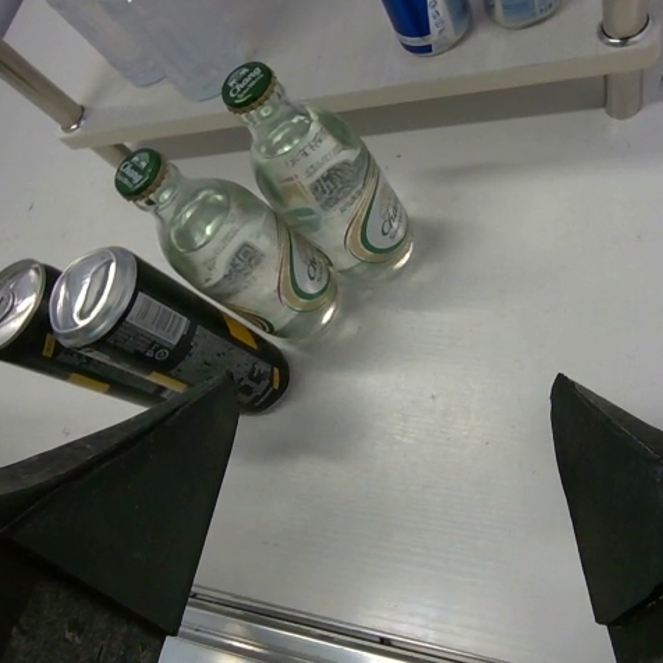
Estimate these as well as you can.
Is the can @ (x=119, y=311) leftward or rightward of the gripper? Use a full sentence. From the hand's current position, the can @ (x=119, y=311) is to the left.
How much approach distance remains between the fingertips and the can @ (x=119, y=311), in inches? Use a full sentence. The fingertips would come level with the can @ (x=119, y=311) after a forward move of 3.5 in.
